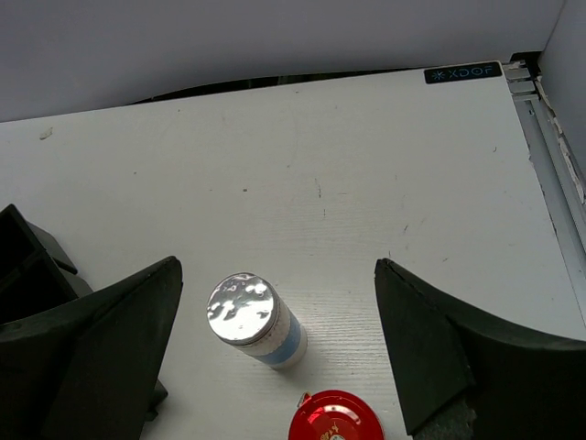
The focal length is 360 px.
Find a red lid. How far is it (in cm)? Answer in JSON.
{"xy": [332, 414], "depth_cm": 24.4}
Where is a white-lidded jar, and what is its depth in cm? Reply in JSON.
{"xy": [249, 316], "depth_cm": 28.1}
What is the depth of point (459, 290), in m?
0.399
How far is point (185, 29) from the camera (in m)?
0.589
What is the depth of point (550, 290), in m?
0.379
